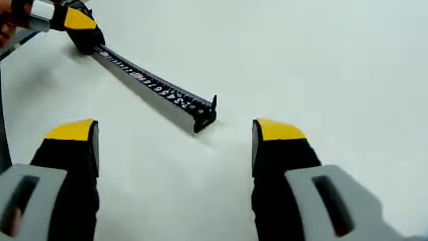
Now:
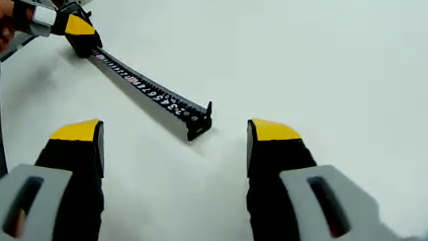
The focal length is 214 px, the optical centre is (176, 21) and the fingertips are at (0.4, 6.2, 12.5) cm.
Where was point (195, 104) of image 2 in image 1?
[200, 98]
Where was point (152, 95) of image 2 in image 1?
[158, 90]
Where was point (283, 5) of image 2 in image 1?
[282, 5]
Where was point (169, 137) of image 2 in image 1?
[174, 130]
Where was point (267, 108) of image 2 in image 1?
[272, 105]
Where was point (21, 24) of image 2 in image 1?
[22, 20]
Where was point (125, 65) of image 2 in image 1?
[130, 61]
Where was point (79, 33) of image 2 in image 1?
[80, 28]
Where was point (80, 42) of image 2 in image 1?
[82, 37]
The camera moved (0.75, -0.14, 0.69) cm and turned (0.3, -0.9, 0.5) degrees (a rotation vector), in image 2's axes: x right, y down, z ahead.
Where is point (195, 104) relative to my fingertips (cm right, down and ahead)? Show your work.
Same point in image 1: (200, 98)
Lens distortion: small
With the camera's turn undone = (200, 98) rotated by (-0.3, 0.9, -0.5) degrees = (204, 99)
Shift in x = 204 - 195 = 9 px, too small to triangulate
Depth ≈ 15.7 cm
Right of the camera ≈ 1.4 cm
Down from the camera ≈ 6.4 cm
From the fingertips = (right, down, depth) - fingertips = (1.4, 6.4, 15.7) - (0.4, 6.2, 12.5) = (1.0, 0.2, 3.2) cm
Would closing now pinch that exact spot? no
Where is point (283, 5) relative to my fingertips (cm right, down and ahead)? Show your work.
Same point in image 1: (282, 5)
Lens distortion: too large to triangulate
Depth ≈ 27.0 cm
Right of the camera ≈ 14.9 cm
Down from the camera ≈ -2.3 cm
From the fingertips = (right, down, depth) - fingertips = (14.9, -2.3, 27.0) - (0.4, 6.2, 12.5) = (14.5, -8.5, 14.5) cm
Would closing now pinch that exact spot? no
